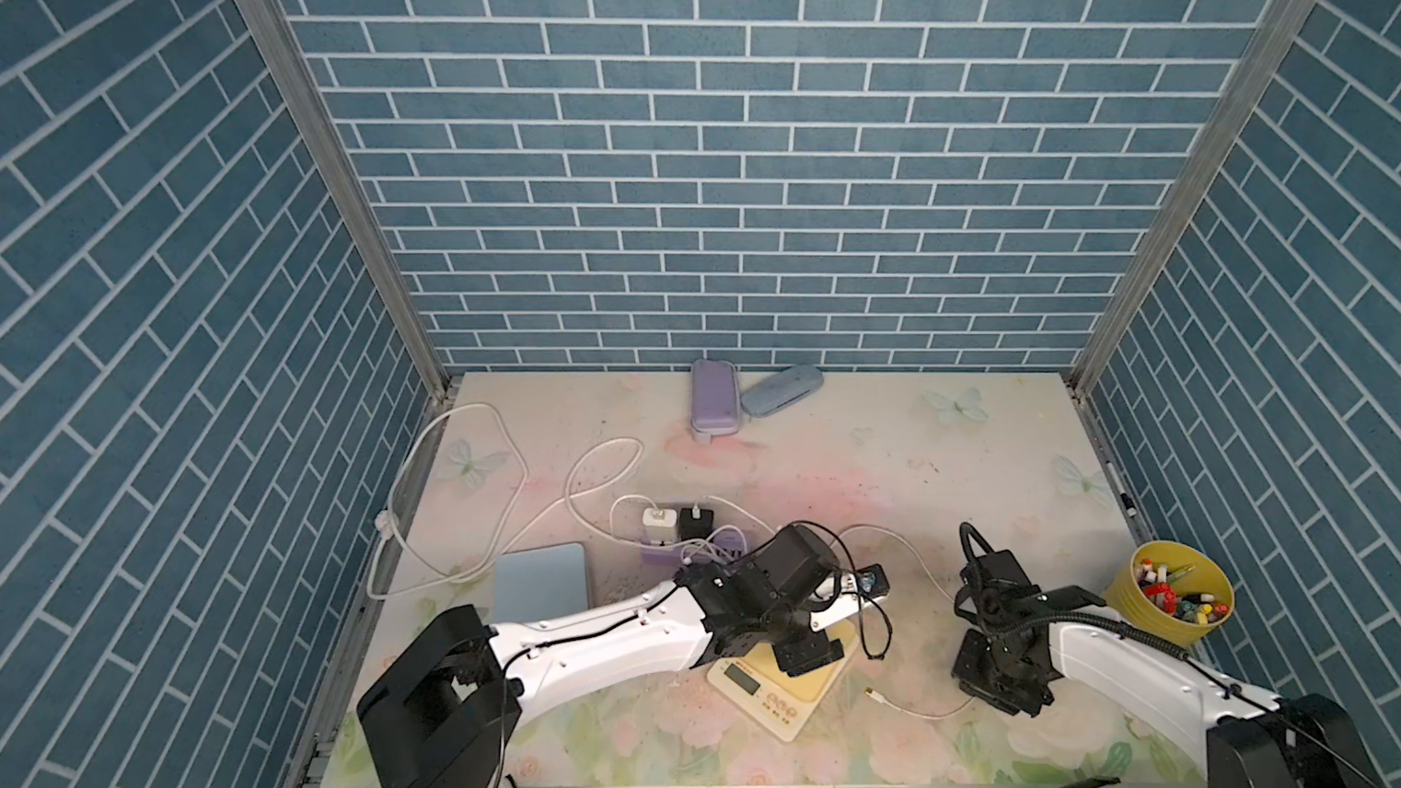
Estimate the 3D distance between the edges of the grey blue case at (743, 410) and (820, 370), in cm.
16.4
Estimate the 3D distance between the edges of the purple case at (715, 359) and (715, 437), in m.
0.167
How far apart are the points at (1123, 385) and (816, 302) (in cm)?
55.1
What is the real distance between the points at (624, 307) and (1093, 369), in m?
0.853
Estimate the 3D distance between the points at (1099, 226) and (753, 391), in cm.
59.9
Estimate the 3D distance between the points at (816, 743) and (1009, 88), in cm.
87.3
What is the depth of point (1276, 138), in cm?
83.2
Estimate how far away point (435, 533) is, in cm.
103.2
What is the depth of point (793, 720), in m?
0.836
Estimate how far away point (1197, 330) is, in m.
0.975
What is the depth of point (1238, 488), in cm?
89.4
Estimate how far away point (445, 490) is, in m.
1.087
